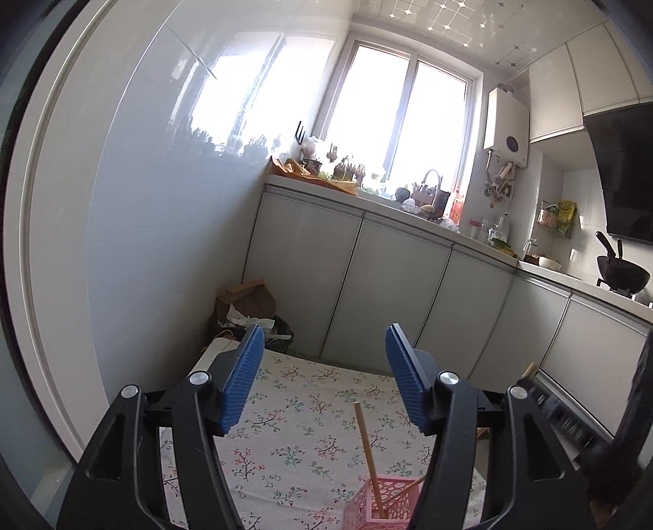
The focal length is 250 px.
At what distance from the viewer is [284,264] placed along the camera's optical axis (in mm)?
964

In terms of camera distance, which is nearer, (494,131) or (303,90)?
(303,90)

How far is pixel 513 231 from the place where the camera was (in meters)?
1.315

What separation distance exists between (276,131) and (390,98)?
112.3 cm

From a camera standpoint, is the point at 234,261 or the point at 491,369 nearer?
the point at 234,261

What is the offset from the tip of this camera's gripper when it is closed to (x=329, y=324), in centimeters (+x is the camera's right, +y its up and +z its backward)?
(1.1, -19.5, -88.1)

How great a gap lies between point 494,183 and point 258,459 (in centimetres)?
181.7

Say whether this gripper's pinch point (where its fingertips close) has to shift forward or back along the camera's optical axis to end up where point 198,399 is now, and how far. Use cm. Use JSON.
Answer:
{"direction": "back", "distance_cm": 6.4}

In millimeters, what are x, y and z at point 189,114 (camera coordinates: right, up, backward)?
(-233, 259, -320)

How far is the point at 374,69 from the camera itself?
1.393 metres

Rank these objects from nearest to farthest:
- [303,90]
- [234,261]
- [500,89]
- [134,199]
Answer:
[134,199], [234,261], [303,90], [500,89]

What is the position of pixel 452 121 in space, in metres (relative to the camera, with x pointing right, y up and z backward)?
(0.914, 1.069, -1.443)

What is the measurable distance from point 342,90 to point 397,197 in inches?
34.08

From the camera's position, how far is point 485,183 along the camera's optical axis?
4.528 ft

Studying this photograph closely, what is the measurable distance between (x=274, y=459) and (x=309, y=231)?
772 mm

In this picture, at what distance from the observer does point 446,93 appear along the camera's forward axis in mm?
1404

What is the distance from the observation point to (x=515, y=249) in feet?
4.128

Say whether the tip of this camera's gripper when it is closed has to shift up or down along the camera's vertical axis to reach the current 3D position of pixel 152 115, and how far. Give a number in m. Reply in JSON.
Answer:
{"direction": "up", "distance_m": 0.246}

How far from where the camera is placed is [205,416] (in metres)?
0.063

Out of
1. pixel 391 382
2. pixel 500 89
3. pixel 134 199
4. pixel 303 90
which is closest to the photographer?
pixel 134 199

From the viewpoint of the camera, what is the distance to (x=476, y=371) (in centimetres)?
104.3

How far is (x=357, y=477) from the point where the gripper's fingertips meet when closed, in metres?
0.354

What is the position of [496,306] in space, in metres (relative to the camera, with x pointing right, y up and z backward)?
(0.806, -0.183, -0.998)

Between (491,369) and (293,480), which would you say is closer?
(293,480)

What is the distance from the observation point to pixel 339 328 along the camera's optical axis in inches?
39.92

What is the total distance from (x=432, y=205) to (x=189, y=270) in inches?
52.06

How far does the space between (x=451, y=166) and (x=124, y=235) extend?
181.2cm
